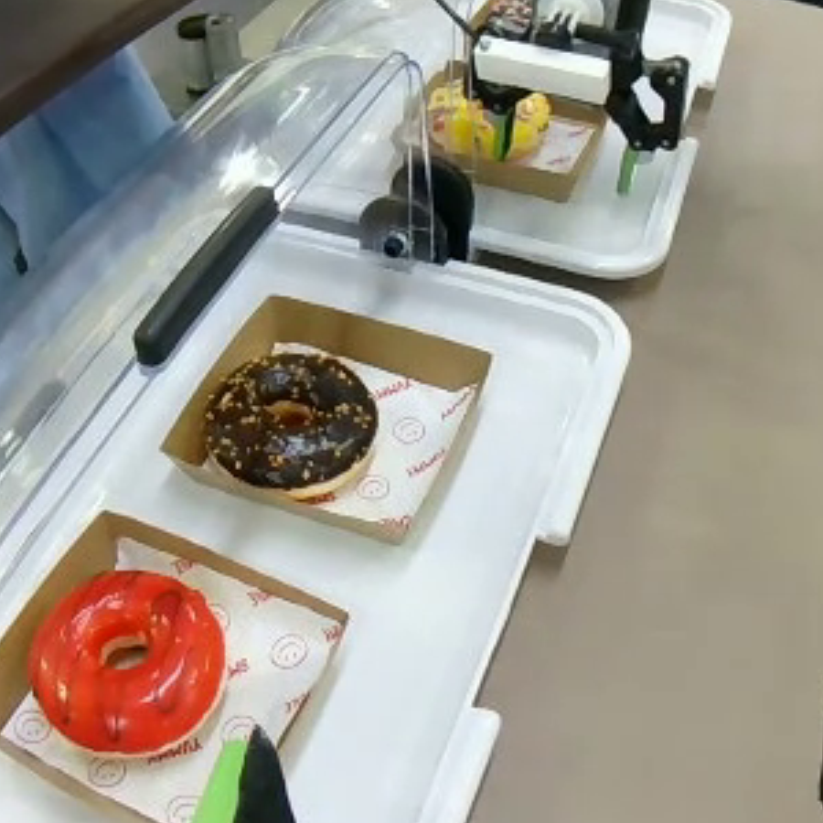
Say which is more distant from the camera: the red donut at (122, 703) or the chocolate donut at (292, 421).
The chocolate donut is further.
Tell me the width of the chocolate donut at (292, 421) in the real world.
Approximately 9.1 centimeters.
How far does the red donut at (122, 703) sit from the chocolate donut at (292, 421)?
My estimate is 18.0 centimeters.
